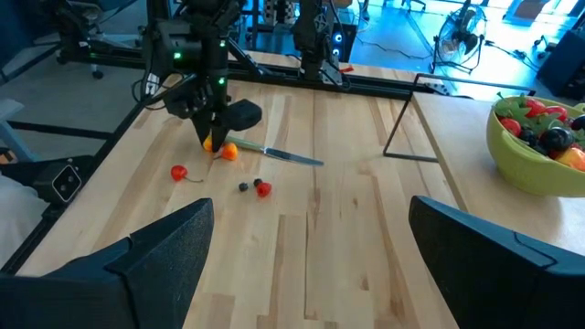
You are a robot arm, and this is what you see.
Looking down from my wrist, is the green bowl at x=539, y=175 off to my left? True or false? False.
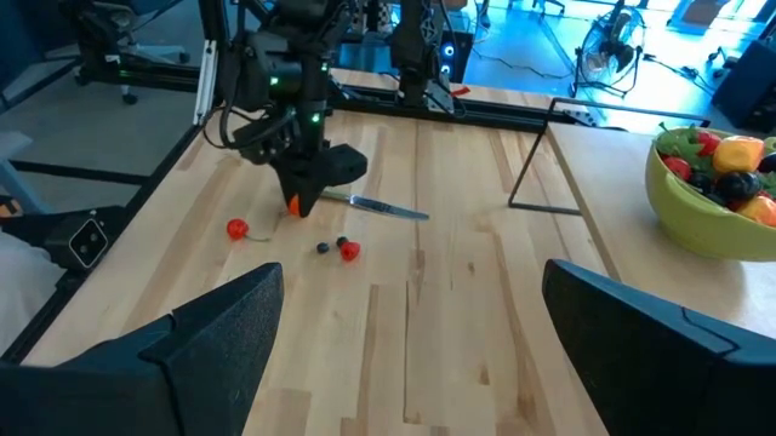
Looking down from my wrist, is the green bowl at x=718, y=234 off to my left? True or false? False.
